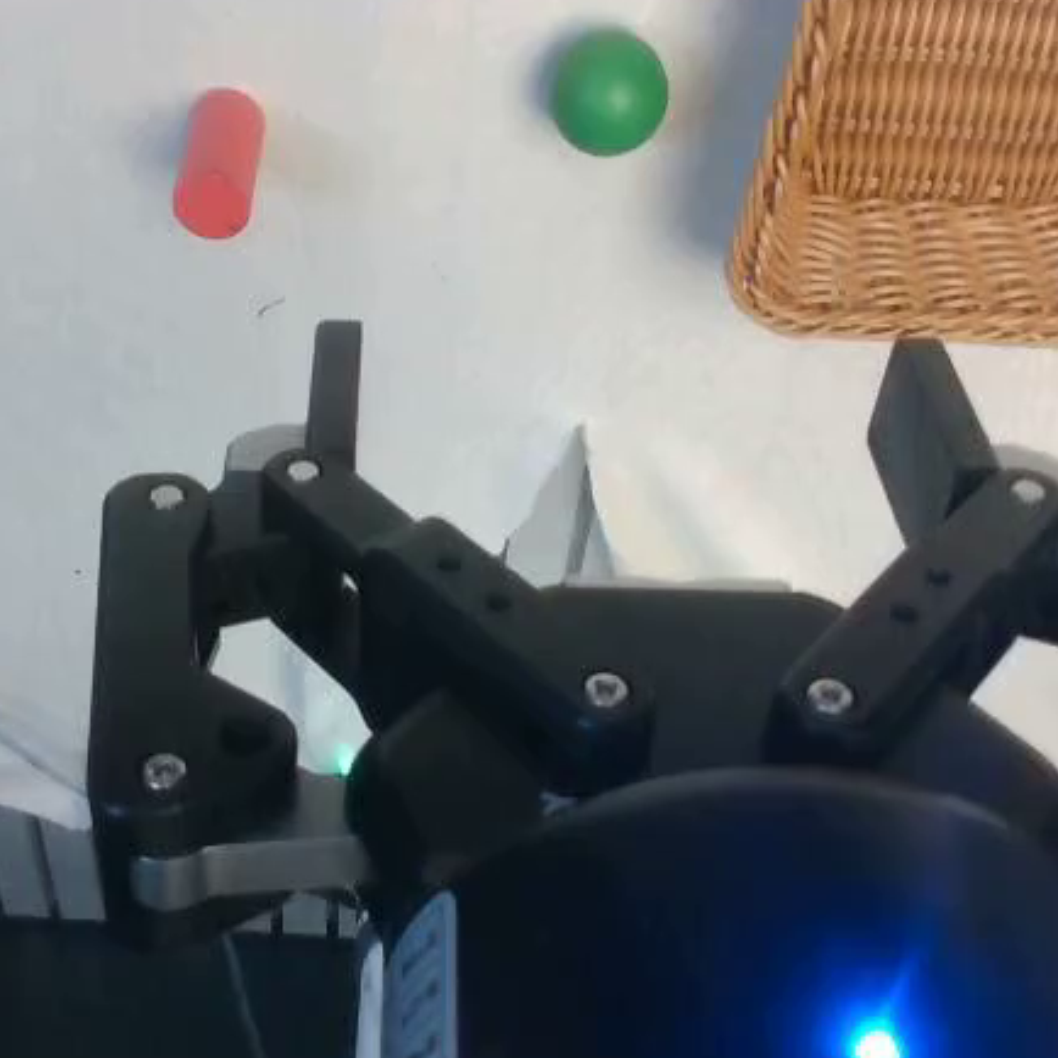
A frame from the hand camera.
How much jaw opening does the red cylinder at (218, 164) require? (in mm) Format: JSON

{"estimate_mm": 29}

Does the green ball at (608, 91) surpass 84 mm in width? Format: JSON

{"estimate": false}

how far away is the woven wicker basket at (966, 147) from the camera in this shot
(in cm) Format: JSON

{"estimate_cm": 56.7}

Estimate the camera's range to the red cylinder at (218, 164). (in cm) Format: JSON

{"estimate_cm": 54.2}

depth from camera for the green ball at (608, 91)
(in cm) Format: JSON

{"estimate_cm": 53.0}

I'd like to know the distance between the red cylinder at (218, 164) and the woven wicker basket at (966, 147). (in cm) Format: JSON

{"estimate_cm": 28.2}

